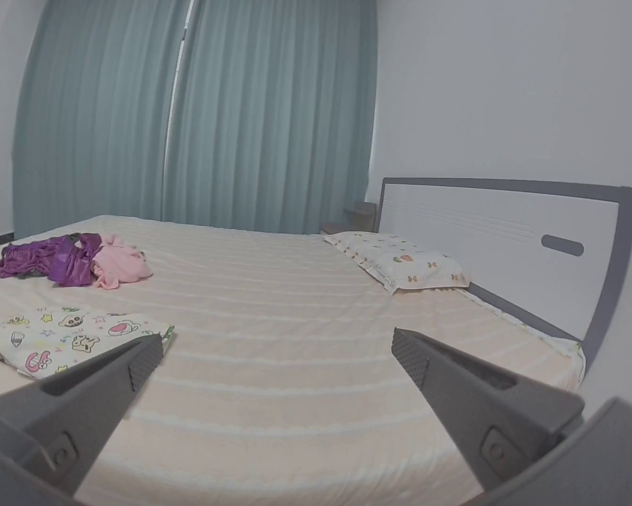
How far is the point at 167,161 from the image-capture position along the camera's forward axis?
1.521 m

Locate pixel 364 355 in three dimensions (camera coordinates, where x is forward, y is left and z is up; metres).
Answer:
(0.512, -0.106, -0.218)

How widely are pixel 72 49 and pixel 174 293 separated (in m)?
2.453

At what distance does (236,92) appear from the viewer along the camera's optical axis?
1.513m

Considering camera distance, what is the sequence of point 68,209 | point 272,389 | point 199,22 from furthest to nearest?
point 68,209, point 199,22, point 272,389

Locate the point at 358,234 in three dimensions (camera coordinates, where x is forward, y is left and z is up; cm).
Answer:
(134.4, -23.2, 9.6)

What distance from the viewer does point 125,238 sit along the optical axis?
93.5cm

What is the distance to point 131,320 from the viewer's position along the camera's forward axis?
15.17 inches

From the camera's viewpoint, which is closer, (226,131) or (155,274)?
(155,274)

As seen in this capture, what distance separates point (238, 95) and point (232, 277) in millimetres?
1494

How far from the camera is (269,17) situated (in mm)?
1376

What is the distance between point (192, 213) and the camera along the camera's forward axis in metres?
1.694

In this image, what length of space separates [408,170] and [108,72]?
239.1 centimetres

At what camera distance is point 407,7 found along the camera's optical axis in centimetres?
119.9

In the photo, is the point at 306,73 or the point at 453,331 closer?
the point at 453,331

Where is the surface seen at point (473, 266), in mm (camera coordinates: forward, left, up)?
(989, -680, -75)

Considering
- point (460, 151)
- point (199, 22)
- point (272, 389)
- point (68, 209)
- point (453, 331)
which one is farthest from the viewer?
point (68, 209)

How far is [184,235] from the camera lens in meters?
1.181

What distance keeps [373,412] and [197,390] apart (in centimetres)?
27.4

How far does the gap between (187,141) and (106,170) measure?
0.721m

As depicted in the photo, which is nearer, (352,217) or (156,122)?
(156,122)

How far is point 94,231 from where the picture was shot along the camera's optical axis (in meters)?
0.912

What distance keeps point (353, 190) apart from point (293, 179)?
0.526 m
